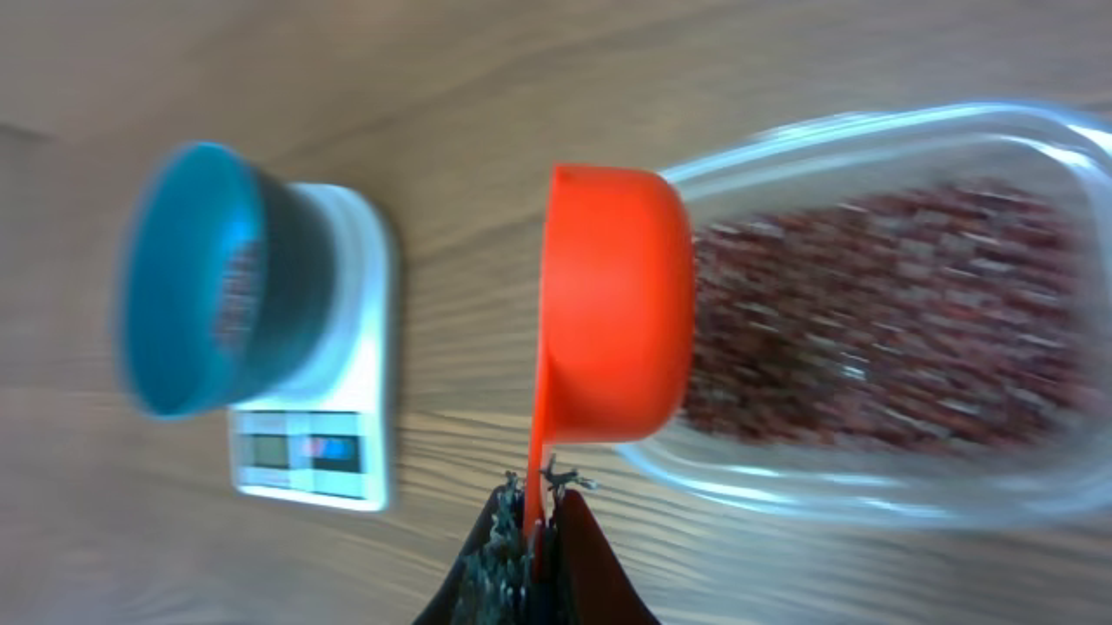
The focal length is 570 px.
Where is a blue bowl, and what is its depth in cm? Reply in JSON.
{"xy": [218, 210], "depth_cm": 39.3}
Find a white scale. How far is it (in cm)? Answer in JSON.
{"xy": [310, 427], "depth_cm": 38.0}
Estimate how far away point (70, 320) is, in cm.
69.9
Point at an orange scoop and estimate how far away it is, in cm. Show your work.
Position in the image: (615, 263)
Edges: (539, 348), (688, 359)
Size in pixels = sqrt((688 - 539)^2 + (359 - 348)^2) = 149 px
Actual size ≈ 2.9 cm
Distance from the camera = focal length * actual size / size in pixels = 570 * 2.9 / 149 = 11.1 cm
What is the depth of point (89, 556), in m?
0.582
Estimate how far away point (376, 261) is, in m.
0.362
